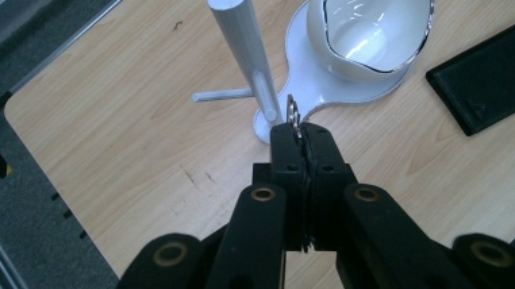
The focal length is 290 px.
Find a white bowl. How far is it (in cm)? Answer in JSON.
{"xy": [369, 20], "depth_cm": 38.0}
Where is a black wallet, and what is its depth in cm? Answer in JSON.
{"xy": [498, 77], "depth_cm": 35.3}
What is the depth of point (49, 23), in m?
1.17
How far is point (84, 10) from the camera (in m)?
1.17
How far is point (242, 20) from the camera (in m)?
0.14
